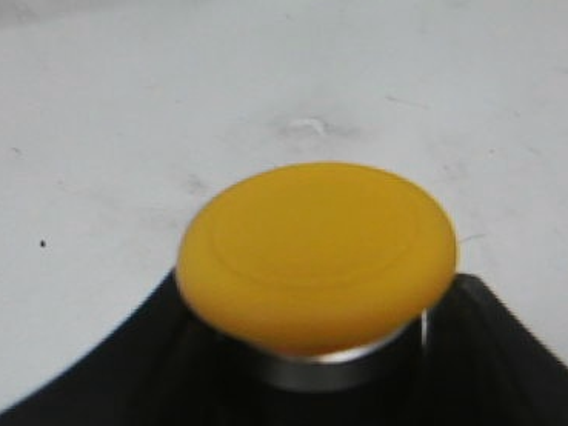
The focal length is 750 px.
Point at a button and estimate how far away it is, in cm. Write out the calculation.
Location: (310, 260)
Edge pixels: (179, 285), (452, 231)
Span in the image = √((452 − 179)² + (285 − 231)²) = 278 px
Actual span ≈ 3.9 cm
Depth = focal length × actual span ÷ span in the image = 750 × 3.9 ÷ 278 = 10.5 cm
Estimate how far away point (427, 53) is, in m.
0.268
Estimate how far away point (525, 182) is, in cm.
25.3
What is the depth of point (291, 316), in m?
0.096
